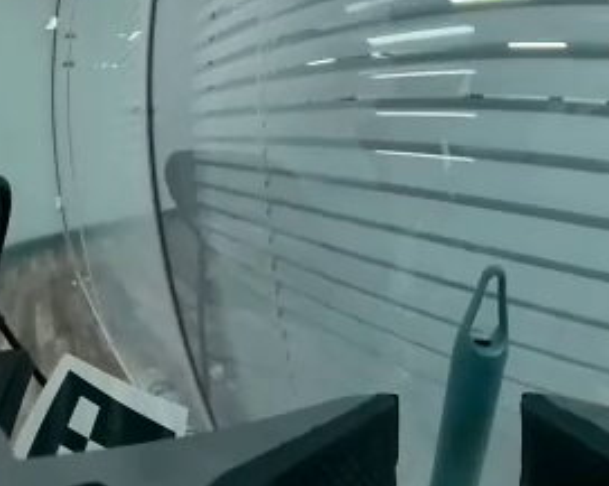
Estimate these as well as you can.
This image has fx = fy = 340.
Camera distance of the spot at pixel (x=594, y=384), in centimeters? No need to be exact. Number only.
11

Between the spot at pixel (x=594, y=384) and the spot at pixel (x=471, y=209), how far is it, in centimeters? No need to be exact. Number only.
11

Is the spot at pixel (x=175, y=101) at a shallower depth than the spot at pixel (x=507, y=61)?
No

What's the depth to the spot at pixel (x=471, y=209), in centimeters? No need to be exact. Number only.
14

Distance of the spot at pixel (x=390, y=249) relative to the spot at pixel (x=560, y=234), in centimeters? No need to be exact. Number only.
10

